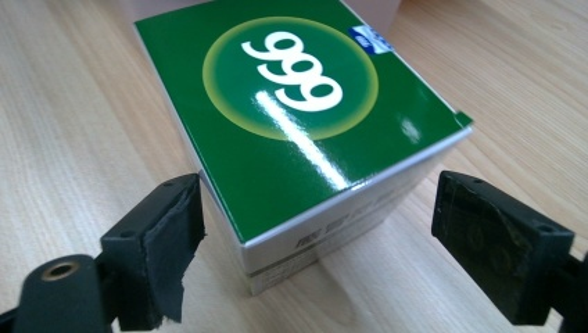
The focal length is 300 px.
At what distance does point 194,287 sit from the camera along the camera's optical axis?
0.422 ft

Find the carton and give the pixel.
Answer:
[298,97]

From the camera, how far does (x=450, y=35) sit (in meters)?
0.239

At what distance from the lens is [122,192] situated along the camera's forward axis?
14.7cm

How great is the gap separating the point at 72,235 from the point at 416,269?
6.24 inches

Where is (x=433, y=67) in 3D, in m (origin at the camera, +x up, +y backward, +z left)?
(0.072, -0.218, -0.101)

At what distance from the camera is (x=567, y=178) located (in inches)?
6.98

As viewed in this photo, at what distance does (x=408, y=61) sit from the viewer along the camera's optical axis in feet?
0.718

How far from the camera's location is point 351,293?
13.4 cm

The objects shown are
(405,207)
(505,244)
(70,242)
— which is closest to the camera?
(505,244)

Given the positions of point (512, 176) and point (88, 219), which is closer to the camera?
point (88, 219)

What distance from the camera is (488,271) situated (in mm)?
71

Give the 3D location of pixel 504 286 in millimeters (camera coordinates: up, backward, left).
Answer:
(-27, -66, -46)

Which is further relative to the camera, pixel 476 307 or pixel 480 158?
pixel 480 158

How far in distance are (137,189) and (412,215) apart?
139 millimetres

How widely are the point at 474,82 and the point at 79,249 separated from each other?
0.256m

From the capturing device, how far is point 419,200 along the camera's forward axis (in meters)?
0.161

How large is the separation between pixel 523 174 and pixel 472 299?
3.40 inches
